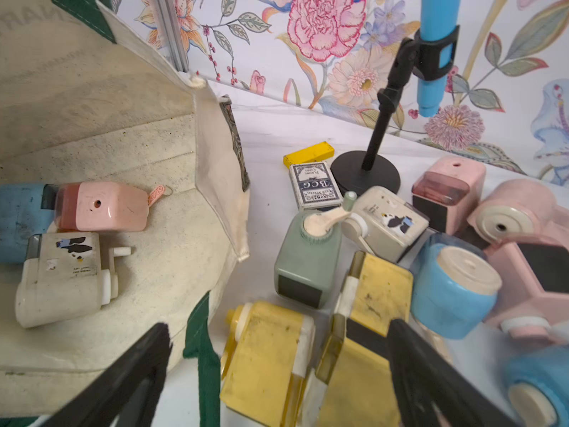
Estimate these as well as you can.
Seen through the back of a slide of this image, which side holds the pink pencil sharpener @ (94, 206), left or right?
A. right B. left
A.
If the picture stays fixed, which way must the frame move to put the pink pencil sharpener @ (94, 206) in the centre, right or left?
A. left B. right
A.
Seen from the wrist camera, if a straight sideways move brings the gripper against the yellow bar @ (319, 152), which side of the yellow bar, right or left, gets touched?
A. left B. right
A.
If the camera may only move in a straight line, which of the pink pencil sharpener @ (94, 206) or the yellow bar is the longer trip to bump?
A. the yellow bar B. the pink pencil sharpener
A.
